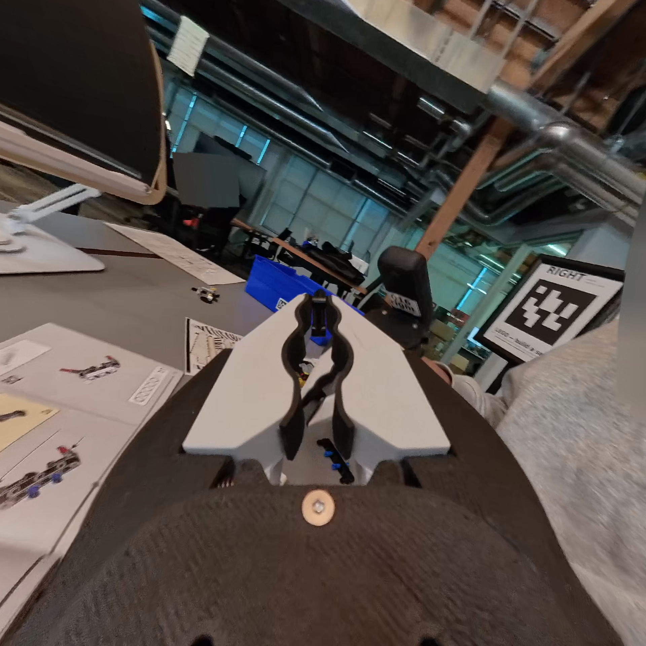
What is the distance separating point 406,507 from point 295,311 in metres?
0.082

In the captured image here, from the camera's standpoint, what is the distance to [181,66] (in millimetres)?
2181

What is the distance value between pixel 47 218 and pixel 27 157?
1.064 feet

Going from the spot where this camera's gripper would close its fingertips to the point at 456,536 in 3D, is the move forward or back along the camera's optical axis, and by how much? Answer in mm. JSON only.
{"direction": "back", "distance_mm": 106}

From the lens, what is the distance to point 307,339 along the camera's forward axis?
2.046 ft

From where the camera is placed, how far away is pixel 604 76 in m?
2.367

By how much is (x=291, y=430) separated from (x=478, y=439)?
0.047m

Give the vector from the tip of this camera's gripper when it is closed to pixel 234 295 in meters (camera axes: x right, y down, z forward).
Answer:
(-0.212, -0.051, 0.496)

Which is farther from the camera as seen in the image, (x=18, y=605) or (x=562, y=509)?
(x=562, y=509)

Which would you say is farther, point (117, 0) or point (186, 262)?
point (186, 262)

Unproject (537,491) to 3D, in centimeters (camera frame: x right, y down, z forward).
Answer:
(20.5, 16.1, 25.9)

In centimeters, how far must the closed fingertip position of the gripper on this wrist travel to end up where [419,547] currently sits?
12.0

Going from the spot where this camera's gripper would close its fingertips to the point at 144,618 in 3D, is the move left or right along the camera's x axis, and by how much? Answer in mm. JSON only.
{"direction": "left", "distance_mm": 25}

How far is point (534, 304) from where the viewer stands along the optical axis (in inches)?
29.96

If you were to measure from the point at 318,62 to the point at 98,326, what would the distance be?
509.1cm

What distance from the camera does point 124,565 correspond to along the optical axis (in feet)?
0.141

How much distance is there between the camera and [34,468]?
141 millimetres

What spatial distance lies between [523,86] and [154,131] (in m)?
3.624

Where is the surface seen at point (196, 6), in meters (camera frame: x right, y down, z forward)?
(-1.913, -4.774, 4.093)

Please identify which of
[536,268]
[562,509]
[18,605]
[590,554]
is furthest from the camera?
[536,268]

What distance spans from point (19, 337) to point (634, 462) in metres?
0.513

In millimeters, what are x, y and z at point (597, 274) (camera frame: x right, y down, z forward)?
(671, -120, 664)

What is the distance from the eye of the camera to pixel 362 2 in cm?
209.7

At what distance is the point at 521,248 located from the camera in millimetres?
3656

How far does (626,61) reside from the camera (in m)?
2.190

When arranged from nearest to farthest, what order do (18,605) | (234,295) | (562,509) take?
(18,605)
(562,509)
(234,295)

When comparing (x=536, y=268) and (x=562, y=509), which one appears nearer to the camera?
(x=562, y=509)
